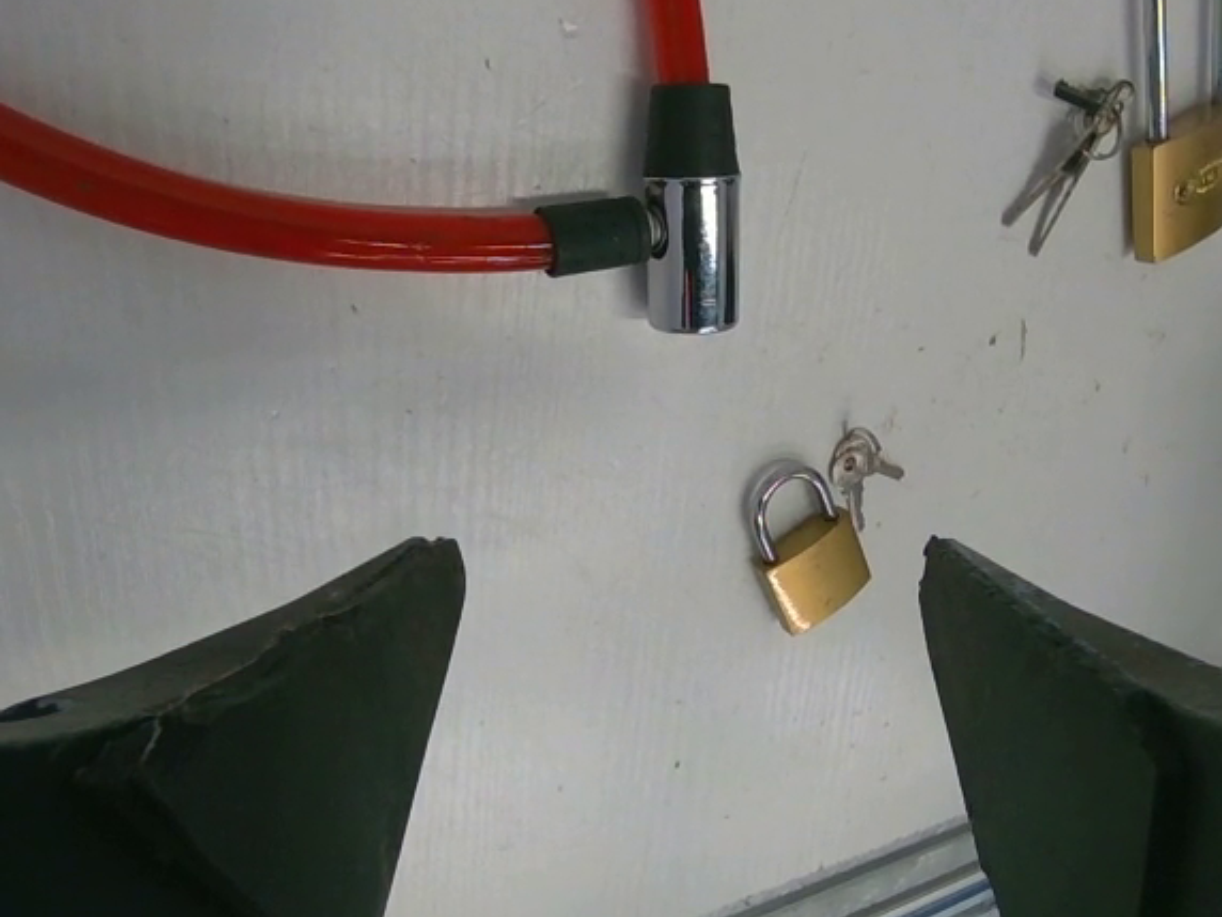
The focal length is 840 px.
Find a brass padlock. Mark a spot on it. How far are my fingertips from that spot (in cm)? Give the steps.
Where the fingertips would meet: pixel (685, 554), depth ≈ 14.9 cm
Brass padlock: pixel (815, 571), depth ≈ 28.1 cm
Forward = object depth − fingertip depth = 28.1 − 14.9 = 13.2 cm
Right of the fingertips ≈ 4.3 cm
Down from the fingertips ≈ 2.2 cm
Total distance = √(forward² + right² + down²) = √(13.2² + 4.3² + 2.2²) = 14.1 cm
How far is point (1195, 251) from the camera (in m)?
0.348
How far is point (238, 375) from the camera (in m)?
0.187
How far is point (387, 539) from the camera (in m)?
0.217
